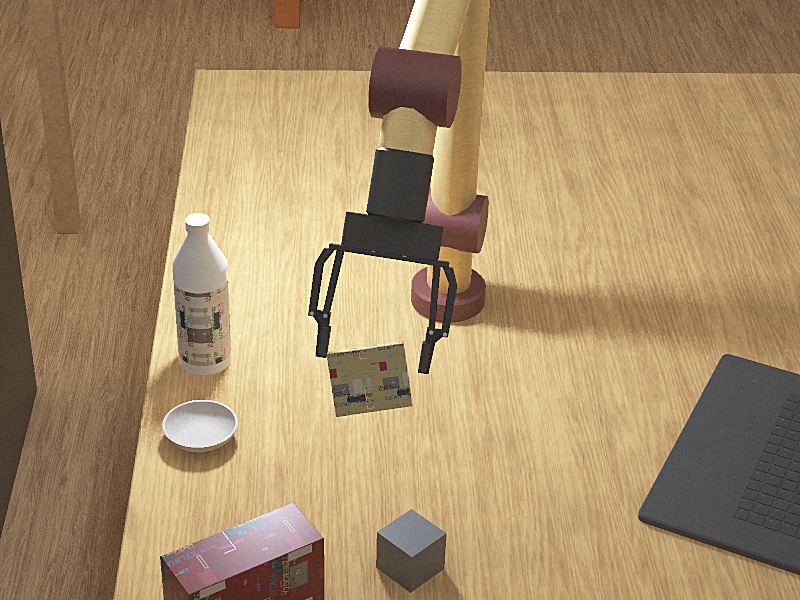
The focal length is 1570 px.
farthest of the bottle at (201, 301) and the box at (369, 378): the bottle
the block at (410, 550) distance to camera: 1.7 m
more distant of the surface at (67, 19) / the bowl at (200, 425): the surface at (67, 19)
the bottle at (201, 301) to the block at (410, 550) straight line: 0.5 m
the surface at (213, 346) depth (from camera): 2.0 m
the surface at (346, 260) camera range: 2.3 m
